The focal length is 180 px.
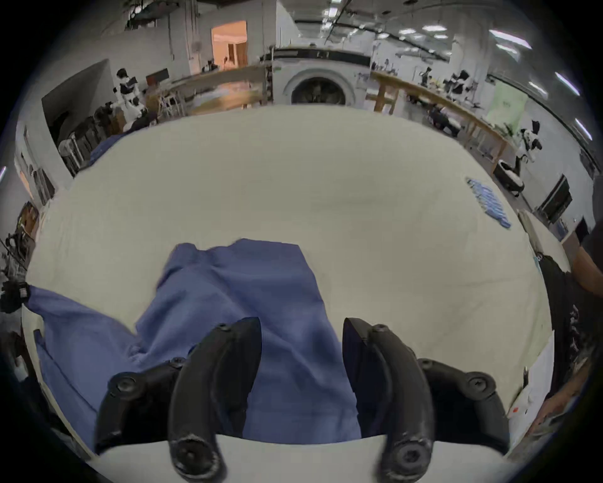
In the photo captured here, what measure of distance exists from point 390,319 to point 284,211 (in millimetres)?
173

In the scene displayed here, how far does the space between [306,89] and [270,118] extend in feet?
2.38

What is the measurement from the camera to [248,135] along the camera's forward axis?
0.36m

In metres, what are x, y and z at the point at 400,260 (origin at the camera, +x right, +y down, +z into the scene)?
(0.116, 0.022, 0.188)

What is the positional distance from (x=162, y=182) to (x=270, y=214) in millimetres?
241

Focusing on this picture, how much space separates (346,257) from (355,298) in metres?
0.05

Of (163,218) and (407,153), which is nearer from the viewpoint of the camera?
(163,218)

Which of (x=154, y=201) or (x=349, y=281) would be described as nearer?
(x=349, y=281)

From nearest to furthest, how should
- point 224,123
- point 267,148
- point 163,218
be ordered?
point 163,218 → point 267,148 → point 224,123

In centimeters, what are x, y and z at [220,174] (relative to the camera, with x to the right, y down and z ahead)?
(-13.6, -11.3, 26.7)

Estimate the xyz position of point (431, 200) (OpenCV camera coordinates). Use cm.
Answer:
(23.1, -7.2, 25.6)

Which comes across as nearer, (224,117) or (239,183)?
(239,183)

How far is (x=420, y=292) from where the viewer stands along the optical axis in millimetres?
166

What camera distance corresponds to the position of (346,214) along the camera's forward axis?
22.3cm

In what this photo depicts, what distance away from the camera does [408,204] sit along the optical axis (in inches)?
9.58

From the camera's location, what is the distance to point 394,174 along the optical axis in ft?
0.94

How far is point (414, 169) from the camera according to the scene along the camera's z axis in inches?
12.18

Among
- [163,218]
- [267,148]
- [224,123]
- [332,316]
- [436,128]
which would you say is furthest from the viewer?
[436,128]

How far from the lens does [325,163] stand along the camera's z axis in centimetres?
29.0

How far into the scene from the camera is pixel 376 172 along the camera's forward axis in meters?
0.28

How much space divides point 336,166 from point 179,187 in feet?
0.90

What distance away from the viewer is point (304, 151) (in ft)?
1.03

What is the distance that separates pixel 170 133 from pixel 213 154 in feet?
1.16
